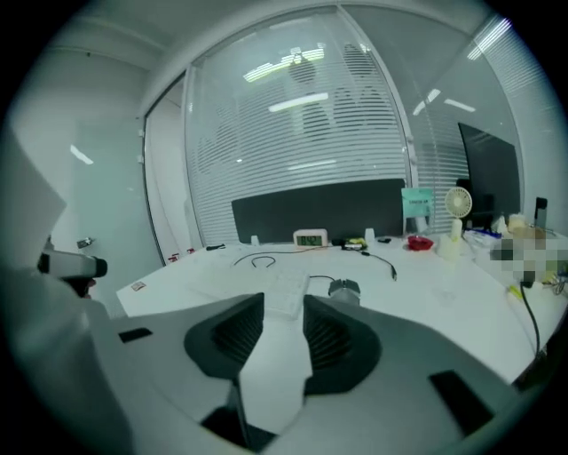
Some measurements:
Which is at less depth: the keyboard at (288, 291) or the mouse at (343, 289)?
1. the keyboard
2. the mouse
-> 2.
depth of the spot at (355, 251)
1. 854 mm
2. 459 mm
3. 133 mm
4. 247 mm
-> 2.
Find the depth of the spot at (199, 298).
1. 1241 mm
2. 305 mm
3. 615 mm
4. 151 mm
-> 2.
Determine whether the spot at (319, 248) is positioned at a distance of less than 800 mm from the camera.
1. Yes
2. No
-> 1.
Is the spot at (303, 268) in front of the spot at (272, 352), as seen from the camera?
1. No
2. Yes
-> 1.
What's the depth to the spot at (298, 257)?
1. 751 mm
2. 492 mm
-> 2.
What's the camera's distance to the spot at (301, 258)?
1. 797 mm
2. 485 mm
-> 2.
Can you estimate how far the keyboard at (288, 291) is from the mouse at (343, 289)?
1. 114 mm
2. 226 mm
3. 447 mm
-> 1.
